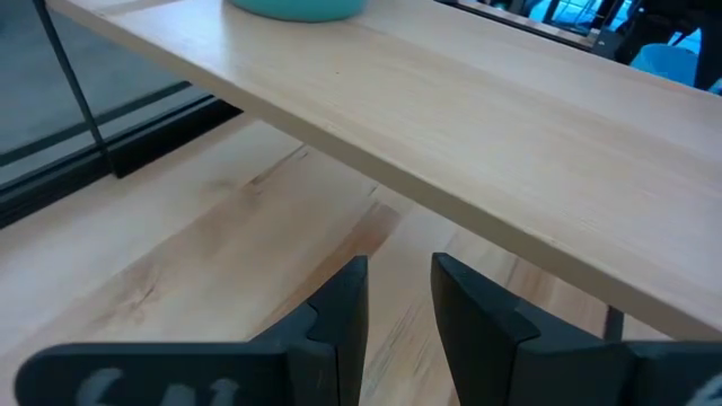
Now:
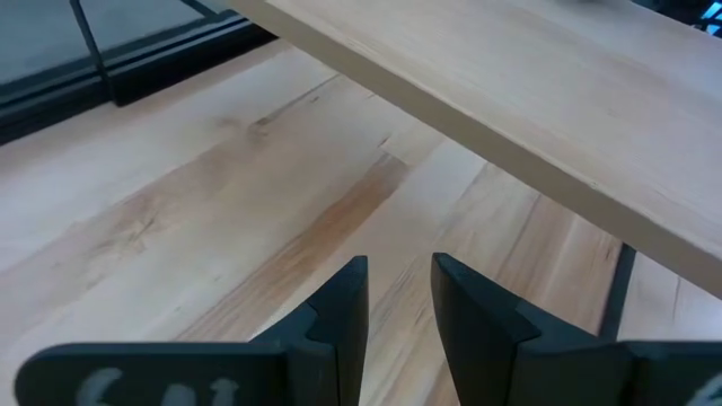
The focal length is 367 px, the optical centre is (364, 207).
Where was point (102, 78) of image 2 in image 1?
[101, 153]
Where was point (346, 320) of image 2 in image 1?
on the gripper
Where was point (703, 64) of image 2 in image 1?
[656, 107]
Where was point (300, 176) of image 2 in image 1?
[294, 232]
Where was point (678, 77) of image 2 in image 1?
[633, 122]
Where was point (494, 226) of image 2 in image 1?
[486, 265]
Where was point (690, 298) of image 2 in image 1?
hidden
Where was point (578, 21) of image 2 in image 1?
[537, 76]
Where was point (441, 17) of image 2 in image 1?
[408, 87]
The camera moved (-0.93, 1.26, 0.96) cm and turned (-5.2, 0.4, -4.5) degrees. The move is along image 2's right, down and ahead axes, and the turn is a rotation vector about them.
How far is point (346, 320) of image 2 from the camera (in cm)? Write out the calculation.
Match in image 1: it moves with the camera, so can't triangulate
Depth ~ 6.7 cm
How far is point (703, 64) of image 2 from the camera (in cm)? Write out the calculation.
Match in image 1: (656, 107)
Lens distortion: small
Without the rotation = (656, 107) rotated by (5.2, -0.4, 4.5) degrees = (668, 95)
Shift in x = 668 - 703 = -35 px
Pixels from centre = 668 - 364 = 304 px
Depth = (focal length * move right - pixels from centre * move ahead) / shift = (367 * (-0.93) - 304 * 0.96) / (-35) = (-341.31 - 291.84) / (-35) = -633.15 / (-35) = 18.1 cm
